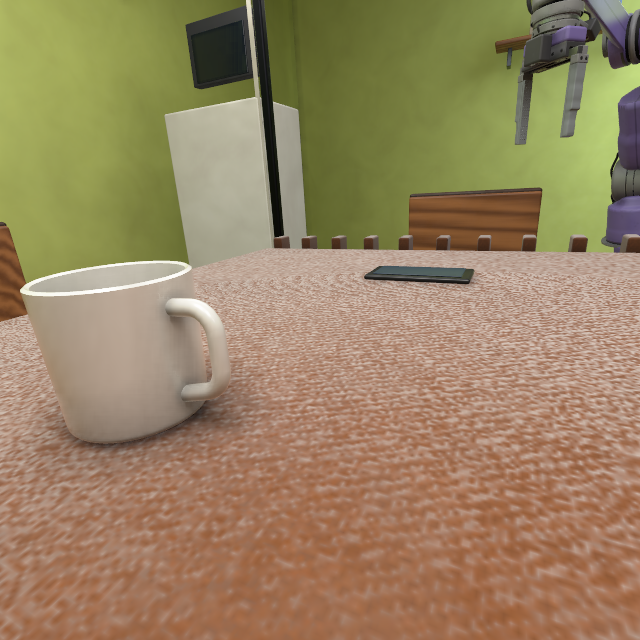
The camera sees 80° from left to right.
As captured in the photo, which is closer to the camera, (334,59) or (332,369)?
(332,369)

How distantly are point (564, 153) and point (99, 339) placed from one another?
12.575 ft

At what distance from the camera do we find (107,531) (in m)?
0.170

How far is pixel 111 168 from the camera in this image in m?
2.170

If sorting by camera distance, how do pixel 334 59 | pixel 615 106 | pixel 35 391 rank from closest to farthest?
pixel 35 391
pixel 615 106
pixel 334 59

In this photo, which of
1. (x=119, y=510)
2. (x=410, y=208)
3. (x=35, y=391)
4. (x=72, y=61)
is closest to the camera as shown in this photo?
(x=119, y=510)

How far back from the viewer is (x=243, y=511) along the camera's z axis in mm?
177

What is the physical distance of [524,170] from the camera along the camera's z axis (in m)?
3.254

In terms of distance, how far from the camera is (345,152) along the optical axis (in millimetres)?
3861

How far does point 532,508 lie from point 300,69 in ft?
14.643

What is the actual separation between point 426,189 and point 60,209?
2.970 m

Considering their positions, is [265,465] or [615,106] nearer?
[265,465]

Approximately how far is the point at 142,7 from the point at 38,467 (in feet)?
9.660

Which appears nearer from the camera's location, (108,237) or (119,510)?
(119,510)

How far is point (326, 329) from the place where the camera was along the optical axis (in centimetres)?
40.2

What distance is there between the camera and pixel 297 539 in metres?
0.161

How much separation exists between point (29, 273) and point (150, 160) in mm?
1013

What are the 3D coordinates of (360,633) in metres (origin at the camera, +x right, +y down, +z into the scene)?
(0.013, 0.103, 0.126)

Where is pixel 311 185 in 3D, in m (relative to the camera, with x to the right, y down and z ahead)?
(-0.092, -1.458, 4.129)

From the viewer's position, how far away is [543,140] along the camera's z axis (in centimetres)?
313.3

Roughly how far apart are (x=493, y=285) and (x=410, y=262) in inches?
8.48

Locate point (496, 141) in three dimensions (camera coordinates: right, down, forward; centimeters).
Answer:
(151.8, -153.5, 327.6)

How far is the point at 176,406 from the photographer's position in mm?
240
